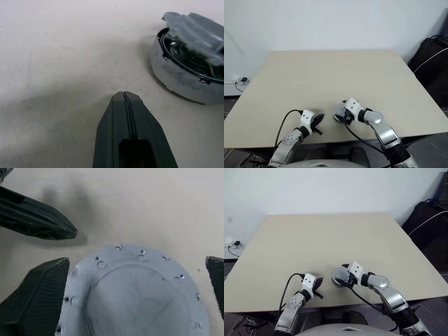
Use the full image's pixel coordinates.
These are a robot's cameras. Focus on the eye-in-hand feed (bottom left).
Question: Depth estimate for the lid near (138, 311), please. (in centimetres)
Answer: Roughly 11.2 cm.

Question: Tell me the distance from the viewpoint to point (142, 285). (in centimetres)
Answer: About 12.0 cm from the camera.

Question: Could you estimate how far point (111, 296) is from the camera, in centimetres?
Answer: It's 11.6 cm away.

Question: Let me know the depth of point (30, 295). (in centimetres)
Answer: Estimated at 6.3 cm.

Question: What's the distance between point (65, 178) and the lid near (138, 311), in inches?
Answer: Straight line: 7.0 in.

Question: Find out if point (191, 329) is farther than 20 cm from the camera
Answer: no

